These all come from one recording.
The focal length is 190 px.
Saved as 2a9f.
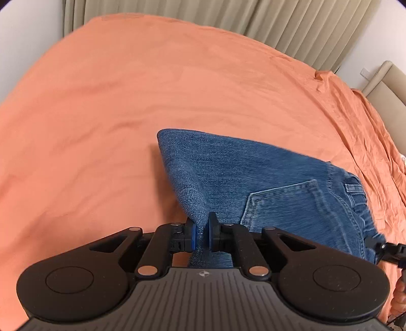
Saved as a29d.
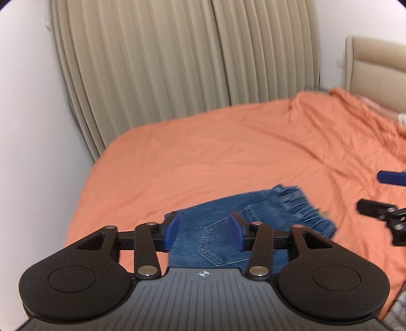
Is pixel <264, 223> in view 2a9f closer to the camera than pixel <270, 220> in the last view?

Yes

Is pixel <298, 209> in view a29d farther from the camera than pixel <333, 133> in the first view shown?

No

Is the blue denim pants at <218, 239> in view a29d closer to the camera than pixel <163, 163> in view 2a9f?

No

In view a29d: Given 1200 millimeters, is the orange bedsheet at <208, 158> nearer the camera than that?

Yes

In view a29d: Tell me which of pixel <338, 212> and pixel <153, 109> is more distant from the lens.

Pixel <153, 109>

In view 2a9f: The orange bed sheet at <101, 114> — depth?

Roughly 192 millimeters

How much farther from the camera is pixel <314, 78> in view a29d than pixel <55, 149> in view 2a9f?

1459 millimeters

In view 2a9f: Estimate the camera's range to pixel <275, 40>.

Roughly 1197 millimeters

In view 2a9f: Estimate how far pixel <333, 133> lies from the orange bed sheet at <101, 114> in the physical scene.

Roughly 529 millimeters

